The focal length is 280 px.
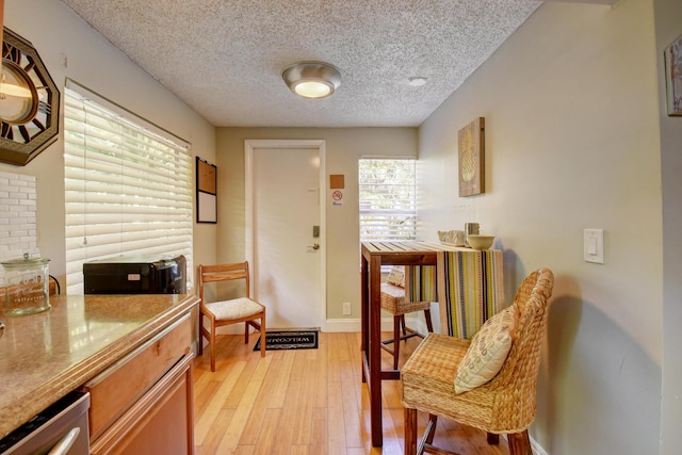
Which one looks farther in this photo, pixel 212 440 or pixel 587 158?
pixel 212 440

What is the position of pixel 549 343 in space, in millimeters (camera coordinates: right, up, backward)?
(949, -529, -1273)

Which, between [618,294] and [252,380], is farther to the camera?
[252,380]

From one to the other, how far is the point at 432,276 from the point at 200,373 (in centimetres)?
193

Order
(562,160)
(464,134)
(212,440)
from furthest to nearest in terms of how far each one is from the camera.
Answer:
(464,134), (212,440), (562,160)

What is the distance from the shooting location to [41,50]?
1172 mm

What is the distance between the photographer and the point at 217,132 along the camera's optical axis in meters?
2.93

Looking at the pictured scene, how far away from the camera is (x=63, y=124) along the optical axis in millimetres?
1285

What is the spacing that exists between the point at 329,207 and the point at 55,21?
217 cm

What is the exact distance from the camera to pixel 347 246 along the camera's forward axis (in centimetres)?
297

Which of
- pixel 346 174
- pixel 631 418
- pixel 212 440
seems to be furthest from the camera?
pixel 346 174

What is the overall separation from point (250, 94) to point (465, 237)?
188 cm

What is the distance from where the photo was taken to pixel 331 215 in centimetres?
295

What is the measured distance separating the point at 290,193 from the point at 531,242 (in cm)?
225

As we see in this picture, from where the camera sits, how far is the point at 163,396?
37.0 inches

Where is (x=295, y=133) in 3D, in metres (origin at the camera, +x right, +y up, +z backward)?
(-0.48, 0.99, -2.94)

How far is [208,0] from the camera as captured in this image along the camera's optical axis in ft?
4.08

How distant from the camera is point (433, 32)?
1.46 meters

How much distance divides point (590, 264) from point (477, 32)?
1252 millimetres

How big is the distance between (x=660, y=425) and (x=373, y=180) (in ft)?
8.26

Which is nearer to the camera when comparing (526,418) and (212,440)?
(526,418)

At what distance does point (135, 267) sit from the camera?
1.33m

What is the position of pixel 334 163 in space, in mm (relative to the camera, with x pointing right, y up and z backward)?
(-73, 675, -2951)
